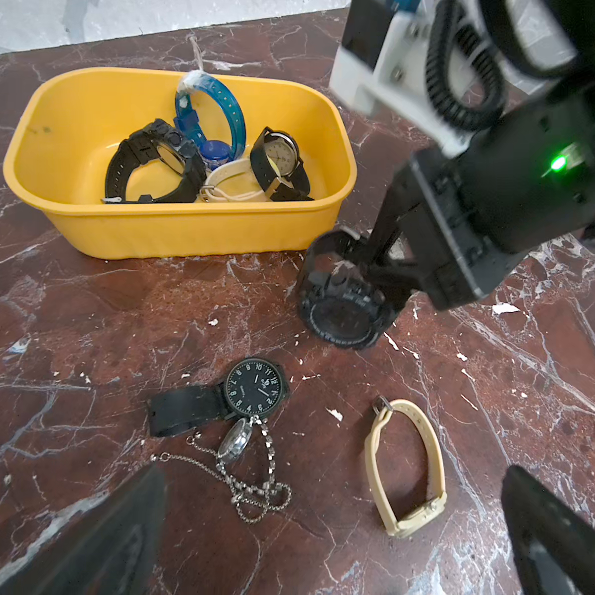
Input: If paper is unrolled rightward across the image from beyond both, which of the chunky black watch @ (158, 141) or the cream watch @ (416, 519) vanishes under it second?
Output: the cream watch
Input: Does the cream watch @ (416, 519) come after or before the image centre in a left-to-right scan?
Output: after
Input: Suppose the image is a map with north at the bottom. Is the chunky black watch @ (158, 141) north of the cream watch @ (416, 519)?
Output: no
Input: If you faced the camera, which of your ears, left or right, would be nearer to the chunky black watch @ (158, 141)?
Output: right
Input: Suppose the right side of the image were blacked out. Would the part of the yellow storage box @ (86, 110) be hidden?
Output: no
